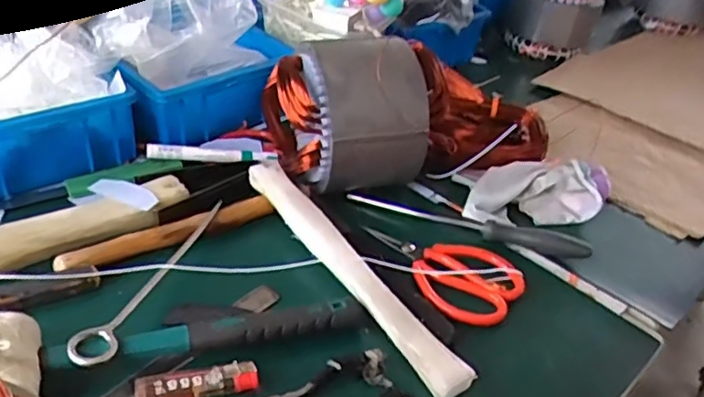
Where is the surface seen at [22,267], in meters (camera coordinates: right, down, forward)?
(-0.280, 0.059, 0.533)

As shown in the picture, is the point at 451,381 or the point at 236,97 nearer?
the point at 451,381

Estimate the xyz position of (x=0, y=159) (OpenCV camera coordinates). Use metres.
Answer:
(-0.331, -0.037, 0.590)

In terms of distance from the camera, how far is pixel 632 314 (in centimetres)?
57.1

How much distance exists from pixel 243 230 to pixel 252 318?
132 mm

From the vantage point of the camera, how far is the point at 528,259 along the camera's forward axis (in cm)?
61.6

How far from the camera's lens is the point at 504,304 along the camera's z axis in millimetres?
553

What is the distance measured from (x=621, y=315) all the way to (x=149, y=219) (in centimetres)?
44.0

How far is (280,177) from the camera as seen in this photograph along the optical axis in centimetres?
62.1

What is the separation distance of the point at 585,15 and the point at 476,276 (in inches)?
23.18

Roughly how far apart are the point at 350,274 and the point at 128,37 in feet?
1.176

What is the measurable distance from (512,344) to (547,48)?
660 millimetres

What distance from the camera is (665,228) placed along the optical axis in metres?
0.677

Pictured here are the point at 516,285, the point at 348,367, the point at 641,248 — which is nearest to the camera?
the point at 348,367

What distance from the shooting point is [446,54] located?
89.3cm

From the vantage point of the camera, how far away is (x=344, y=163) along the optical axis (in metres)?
0.616

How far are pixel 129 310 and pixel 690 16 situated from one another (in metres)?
1.136

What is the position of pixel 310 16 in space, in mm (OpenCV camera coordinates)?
(-52, -227, 786)

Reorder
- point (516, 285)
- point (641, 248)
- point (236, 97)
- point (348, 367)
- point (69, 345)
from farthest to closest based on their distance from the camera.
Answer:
point (236, 97), point (641, 248), point (516, 285), point (348, 367), point (69, 345)

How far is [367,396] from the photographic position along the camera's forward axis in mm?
467

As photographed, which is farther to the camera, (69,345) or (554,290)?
(554,290)

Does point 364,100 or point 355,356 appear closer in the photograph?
point 355,356

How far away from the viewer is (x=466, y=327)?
52.6 centimetres
